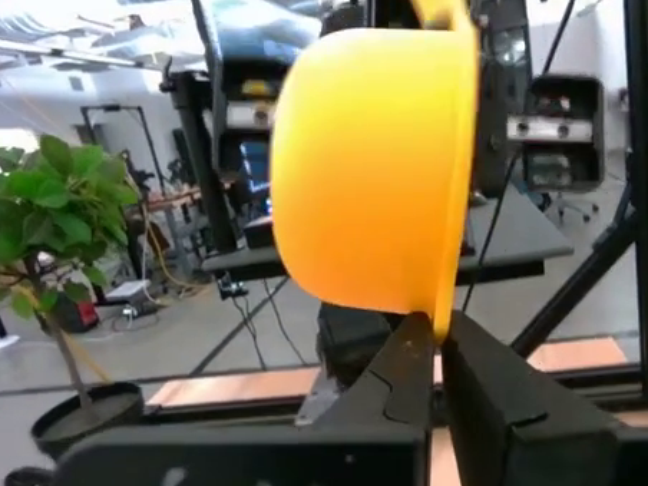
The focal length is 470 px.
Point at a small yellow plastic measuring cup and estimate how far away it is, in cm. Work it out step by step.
Location: (376, 119)
Edges: (355, 305), (385, 28)
Size in pixels = √((385 − 355)² + (305 − 28)²) = 279 px
Physical size ≈ 6.3 cm
Distance = focal length × physical size / size in pixels = 470 × 6.3 / 279 = 10.6 cm
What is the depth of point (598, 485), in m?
0.04
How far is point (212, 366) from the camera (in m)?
2.90
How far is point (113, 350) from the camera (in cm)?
344.2
